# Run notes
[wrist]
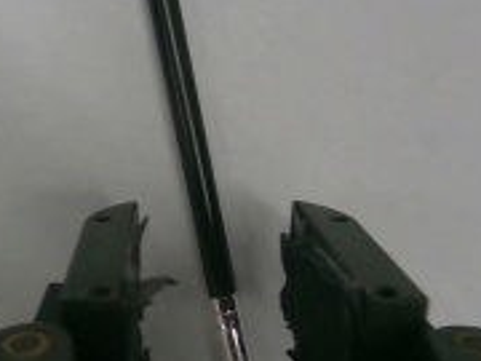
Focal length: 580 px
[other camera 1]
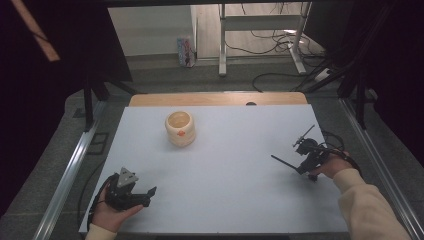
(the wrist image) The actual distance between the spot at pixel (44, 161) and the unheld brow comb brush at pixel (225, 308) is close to 48 mm.
